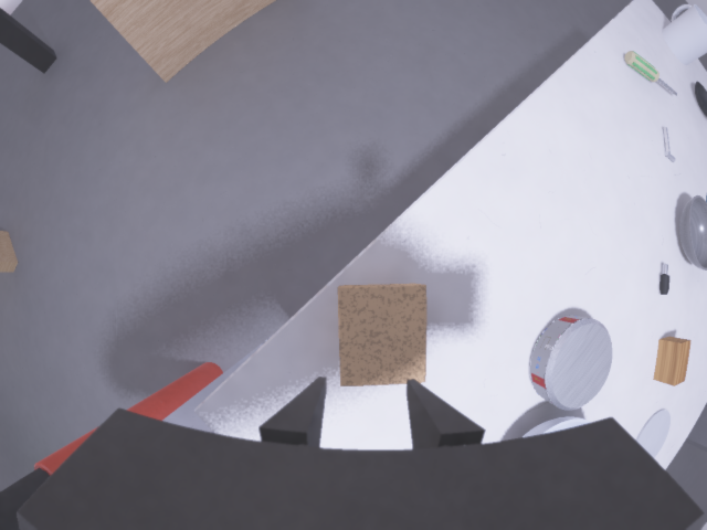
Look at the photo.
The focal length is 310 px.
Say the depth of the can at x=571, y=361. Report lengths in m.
0.210 m
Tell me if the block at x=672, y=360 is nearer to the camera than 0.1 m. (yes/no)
No
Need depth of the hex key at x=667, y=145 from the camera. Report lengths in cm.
25.0 cm
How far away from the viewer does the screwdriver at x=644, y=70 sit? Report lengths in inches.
9.6 in
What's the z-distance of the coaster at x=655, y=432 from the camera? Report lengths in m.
0.239 m
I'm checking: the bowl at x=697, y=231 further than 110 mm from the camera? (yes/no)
Yes
